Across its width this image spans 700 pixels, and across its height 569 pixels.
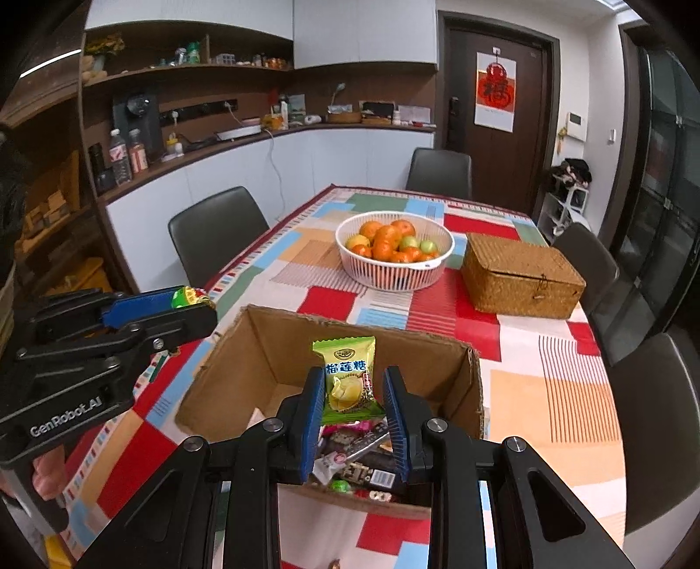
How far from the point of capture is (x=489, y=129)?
5.476 ft

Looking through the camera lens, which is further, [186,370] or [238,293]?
[238,293]

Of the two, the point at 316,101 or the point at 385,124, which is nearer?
the point at 385,124

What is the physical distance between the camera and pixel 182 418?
171 millimetres

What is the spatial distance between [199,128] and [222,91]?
1.121ft

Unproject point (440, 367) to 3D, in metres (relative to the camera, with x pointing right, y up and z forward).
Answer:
(0.084, -0.064, 0.250)

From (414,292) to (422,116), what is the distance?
1776mm

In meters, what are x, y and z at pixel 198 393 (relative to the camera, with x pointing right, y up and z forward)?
(-0.134, -0.079, 0.196)

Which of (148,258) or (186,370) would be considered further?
(148,258)

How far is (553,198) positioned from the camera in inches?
61.63

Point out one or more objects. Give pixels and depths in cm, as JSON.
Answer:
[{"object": "candy packet", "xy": [347, 376], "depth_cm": 11.3}]

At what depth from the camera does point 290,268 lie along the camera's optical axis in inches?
23.46

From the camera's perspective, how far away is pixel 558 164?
1.47 m

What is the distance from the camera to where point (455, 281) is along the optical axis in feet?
1.81

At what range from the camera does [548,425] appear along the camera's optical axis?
28.6cm

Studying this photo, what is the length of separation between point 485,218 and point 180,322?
0.97m

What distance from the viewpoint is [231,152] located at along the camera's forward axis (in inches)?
42.09

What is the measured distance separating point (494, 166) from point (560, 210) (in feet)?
2.25
